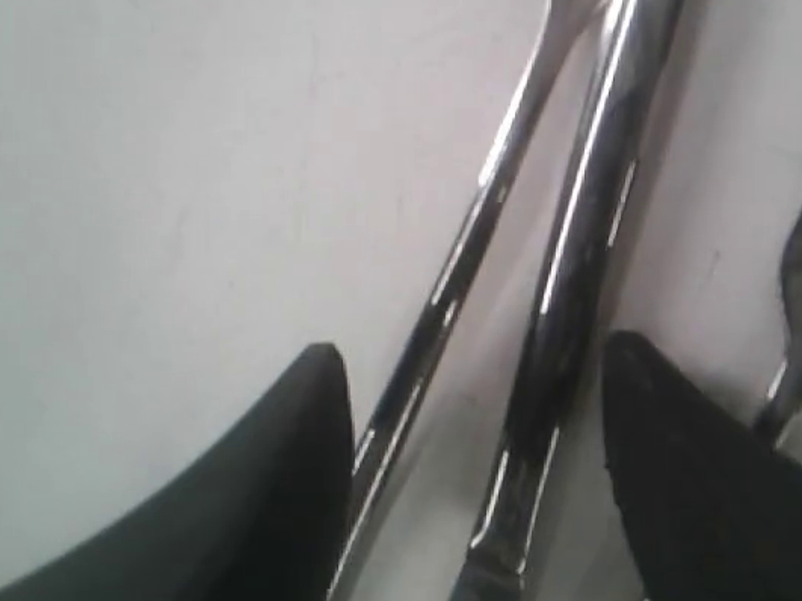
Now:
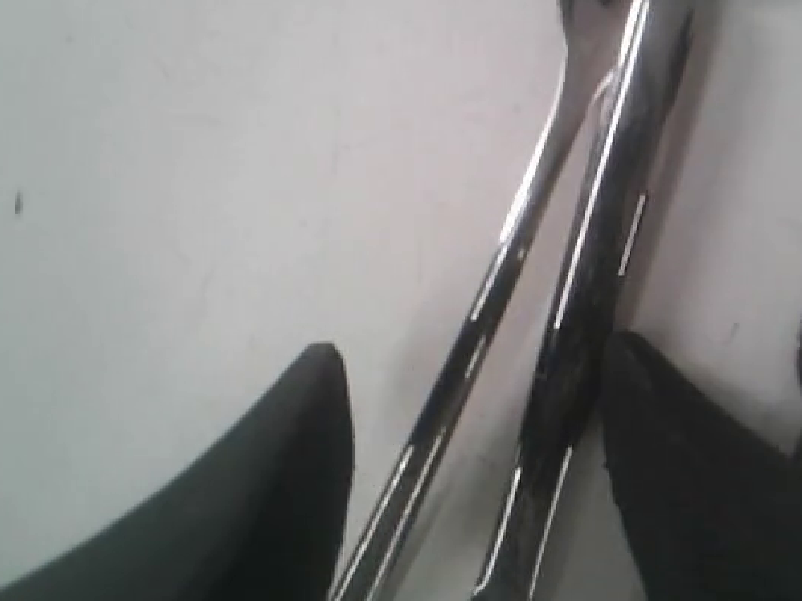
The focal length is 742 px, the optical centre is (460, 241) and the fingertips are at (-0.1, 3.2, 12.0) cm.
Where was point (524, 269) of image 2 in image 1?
[505, 209]
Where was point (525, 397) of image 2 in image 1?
[514, 353]
